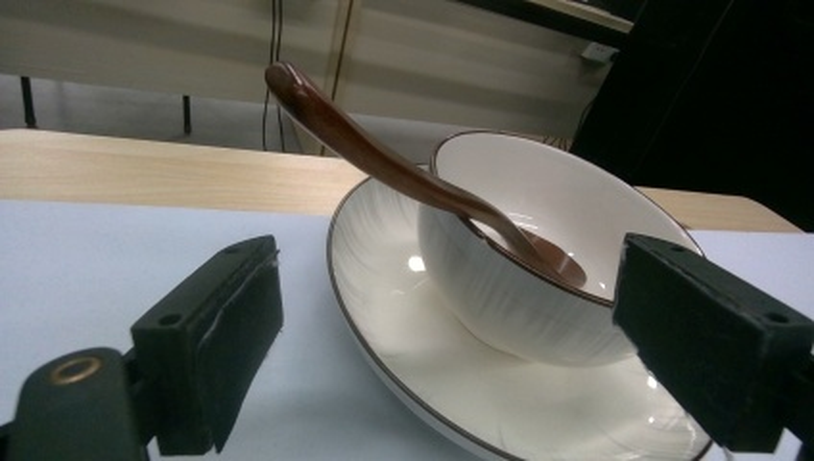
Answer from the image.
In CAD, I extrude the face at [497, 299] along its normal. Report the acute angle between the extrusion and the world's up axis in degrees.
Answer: 82 degrees
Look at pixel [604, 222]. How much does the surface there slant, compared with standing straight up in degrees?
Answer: 24 degrees
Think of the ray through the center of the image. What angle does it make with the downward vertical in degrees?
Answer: 54 degrees
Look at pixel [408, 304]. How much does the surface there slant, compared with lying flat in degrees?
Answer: 1 degree
